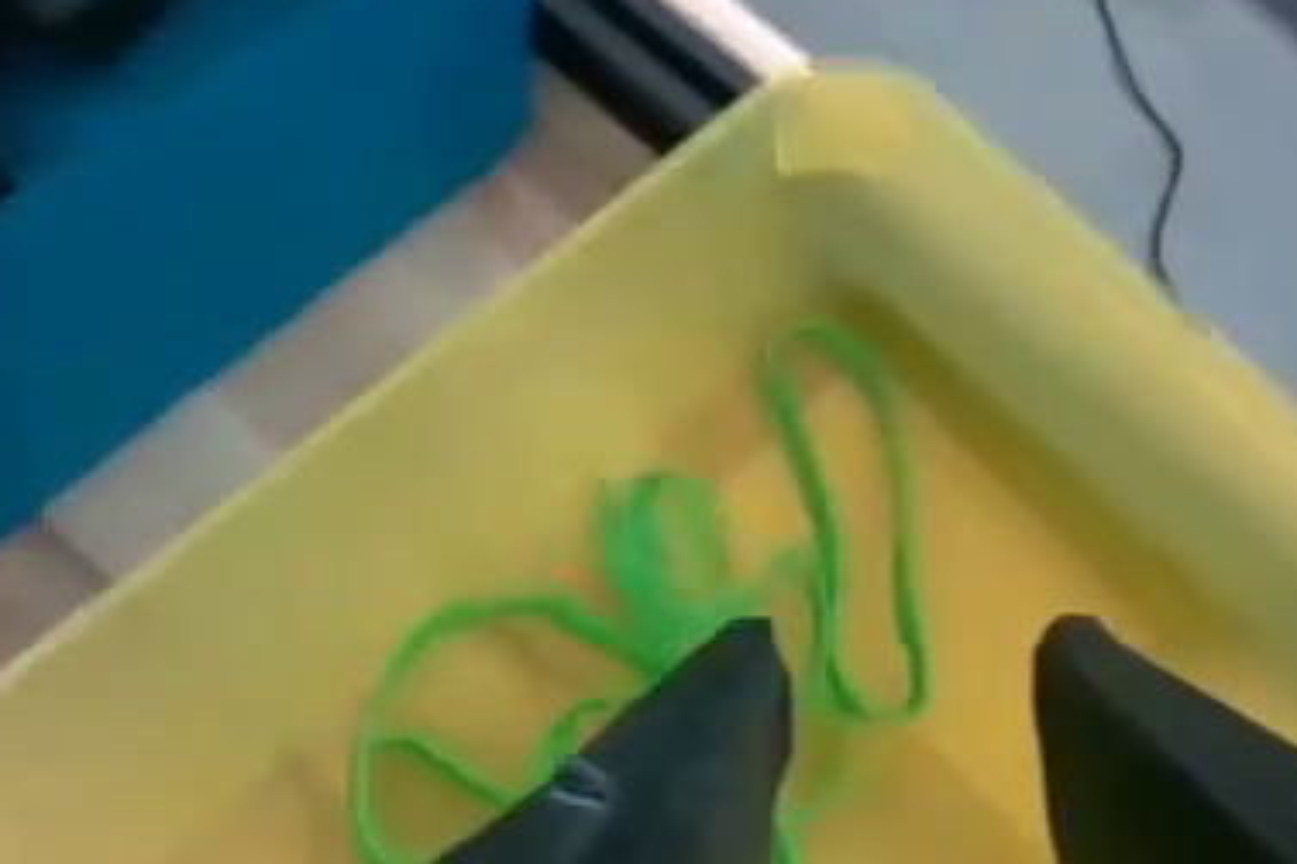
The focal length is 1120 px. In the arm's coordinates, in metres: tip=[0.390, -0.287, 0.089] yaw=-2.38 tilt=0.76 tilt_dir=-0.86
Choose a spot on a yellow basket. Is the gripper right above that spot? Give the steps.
Yellow basket: at (1143, 497)
Spot straight below the gripper: (858, 792)
Error right in the image ~ 0.046 m
Error up in the image ~ 0.046 m
Image right, in the arm's axes = (cos(yaw), sin(yaw)) = (cos(-2.38), sin(-2.38)) = (-0.724, -0.690)
Image up, in the arm's axes = (-sin(yaw), cos(yaw)) = (0.690, -0.724)
Move = error right * image right + error up * image up = 0.046 * (-0.724, -0.690) + 0.046 * (0.690, -0.724) = (-0.002, -0.065) m
Target = tip + move = (0.390, -0.287) + (-0.002, -0.065) = (0.388, -0.352) m
Distance to move = sqrt((-0.002)**2 + (-0.065)**2) = 0.065 m
Lined up (within 0.02 m)? 0.065 >= 0.02, so no
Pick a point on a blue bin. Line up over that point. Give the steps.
Blue bin: at (225, 163)
Spot straight below the gripper: (858, 792)
Error right in the image ~ -0.100 m
Error up in the image ~ 0.084 m
Image right, in the arm's axes = (cos(yaw), sin(yaw)) = (cos(-2.38), sin(-2.38)) = (-0.724, -0.690)
Image up, in the arm's axes = (-sin(yaw), cos(yaw)) = (0.690, -0.724)
Move = error right * image right + error up * image up = -0.100 * (-0.724, -0.690) + 0.084 * (0.690, -0.724) = (0.130, 0.008) m
Target = tip + move = (0.390, -0.287) + (0.130, 0.008) = (0.520, -0.279) m
Distance to move = sqrt(0.130**2 + 0.008**2) = 0.130 m
Lined up before the move (within 0.02 m)? 0.130 >= 0.02, so no
